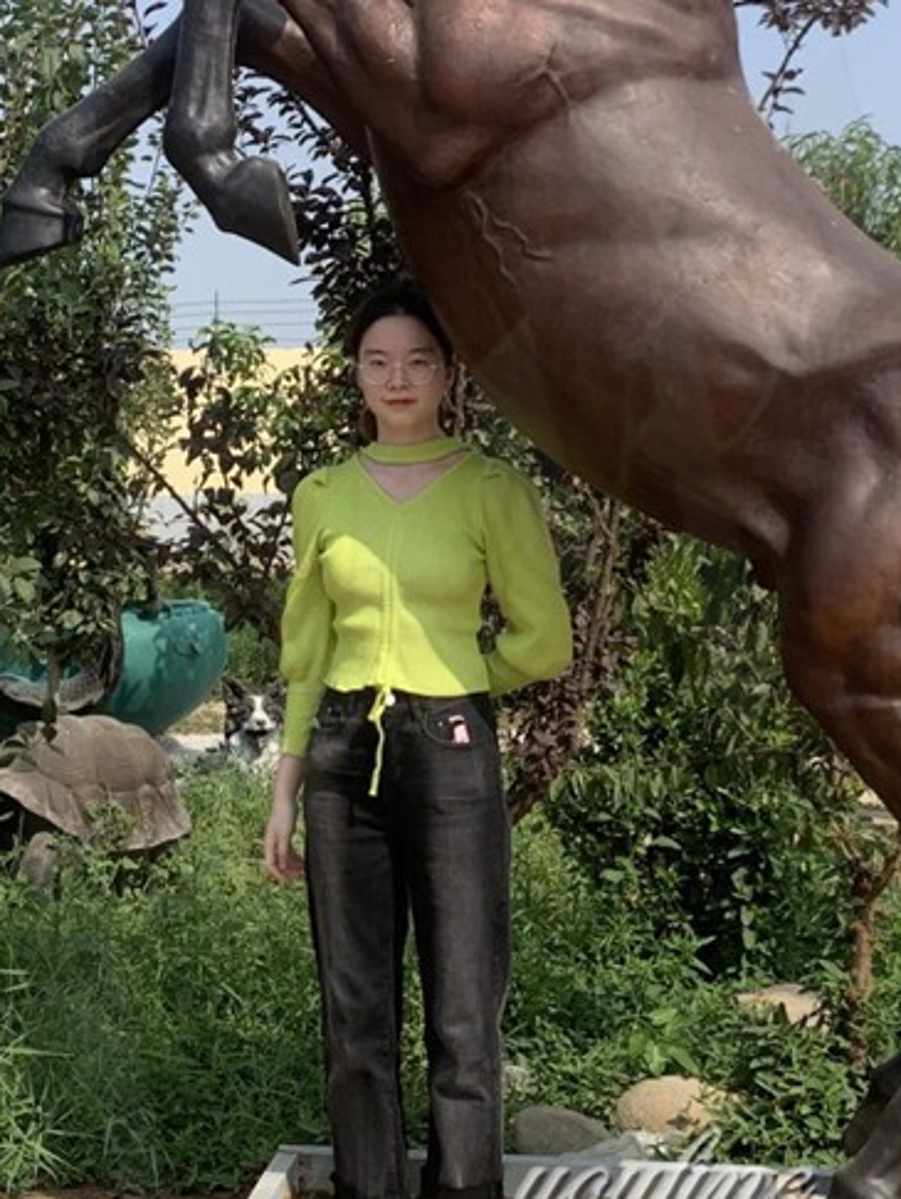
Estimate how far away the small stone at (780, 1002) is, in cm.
459.4
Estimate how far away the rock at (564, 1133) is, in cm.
372.5
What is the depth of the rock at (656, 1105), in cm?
388.5
